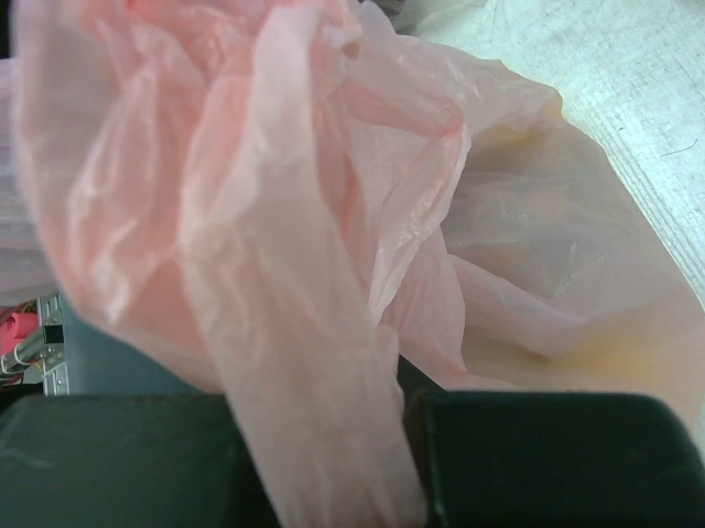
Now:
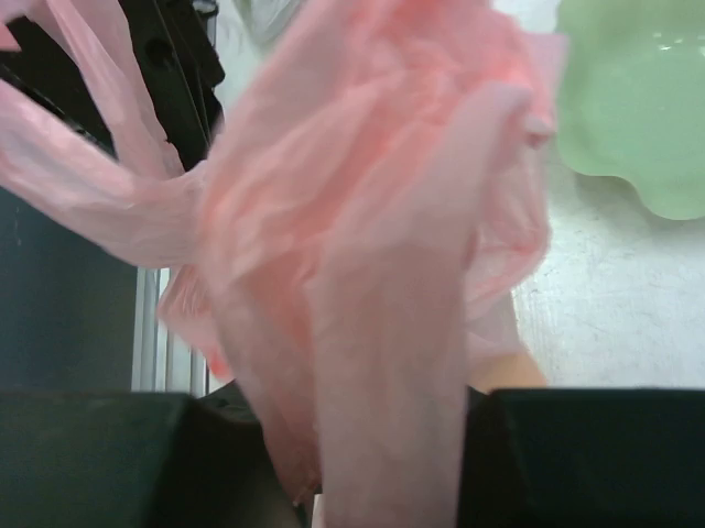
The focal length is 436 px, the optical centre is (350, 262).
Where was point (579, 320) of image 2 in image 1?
out of view
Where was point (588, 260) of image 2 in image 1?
out of view
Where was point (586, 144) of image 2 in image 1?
out of view
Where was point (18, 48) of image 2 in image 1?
out of view
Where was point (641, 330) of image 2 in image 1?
out of view
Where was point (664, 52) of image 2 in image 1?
out of view
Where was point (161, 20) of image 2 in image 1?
out of view
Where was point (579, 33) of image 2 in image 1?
out of view
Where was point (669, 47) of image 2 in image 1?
out of view
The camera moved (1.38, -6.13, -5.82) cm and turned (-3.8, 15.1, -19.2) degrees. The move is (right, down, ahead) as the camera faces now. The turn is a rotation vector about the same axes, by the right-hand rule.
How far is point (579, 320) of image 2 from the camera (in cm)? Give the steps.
In image 1: out of view, so can't triangulate
Estimated depth ~ 35.8 cm
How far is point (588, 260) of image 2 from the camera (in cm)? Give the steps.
In image 1: out of view, so can't triangulate
Estimated depth ~ 36.5 cm
